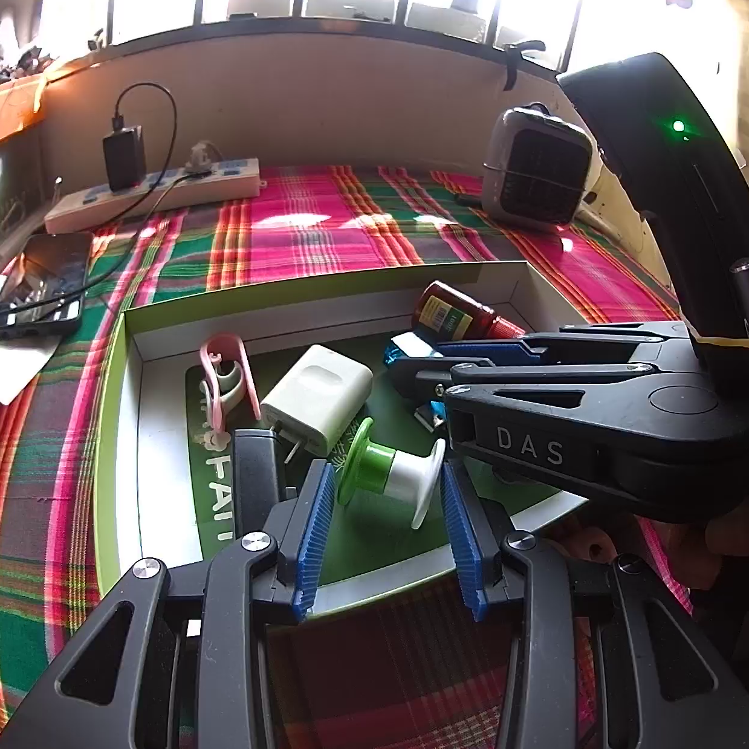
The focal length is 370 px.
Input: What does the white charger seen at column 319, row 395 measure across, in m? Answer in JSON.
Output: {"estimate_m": 0.034}
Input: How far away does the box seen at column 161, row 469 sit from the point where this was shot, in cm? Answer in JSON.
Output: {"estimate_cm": 13.3}
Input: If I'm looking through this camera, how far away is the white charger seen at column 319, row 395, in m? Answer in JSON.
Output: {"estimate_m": 0.147}
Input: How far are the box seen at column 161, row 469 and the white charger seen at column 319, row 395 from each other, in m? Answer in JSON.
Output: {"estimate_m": 0.076}
